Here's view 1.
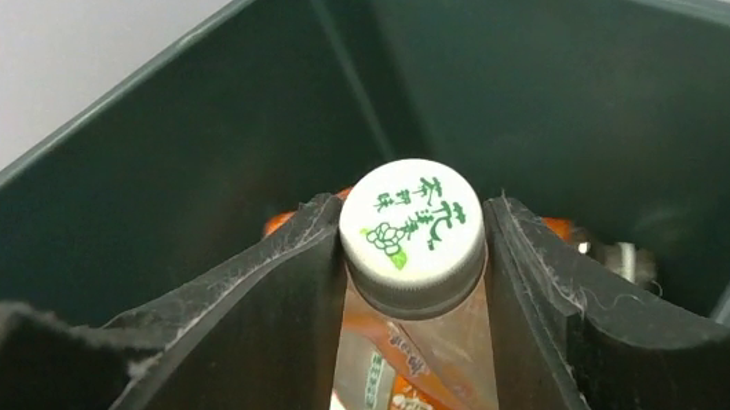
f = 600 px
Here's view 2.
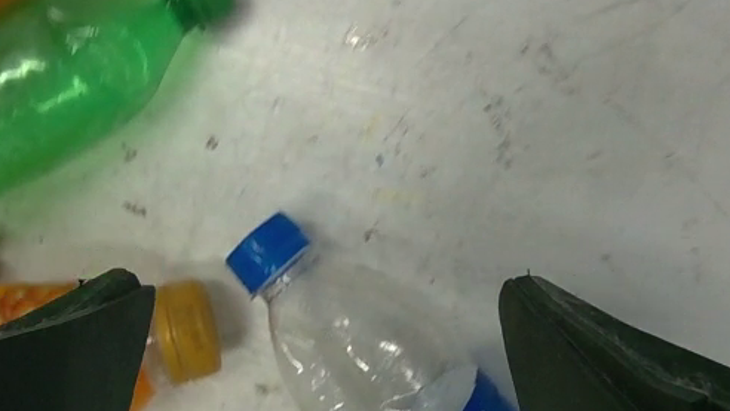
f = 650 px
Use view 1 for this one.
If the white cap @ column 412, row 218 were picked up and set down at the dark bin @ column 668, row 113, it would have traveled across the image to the right.
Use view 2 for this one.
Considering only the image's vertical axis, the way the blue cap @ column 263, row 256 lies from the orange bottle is up.
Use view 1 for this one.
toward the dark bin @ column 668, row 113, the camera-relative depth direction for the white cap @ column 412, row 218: farther
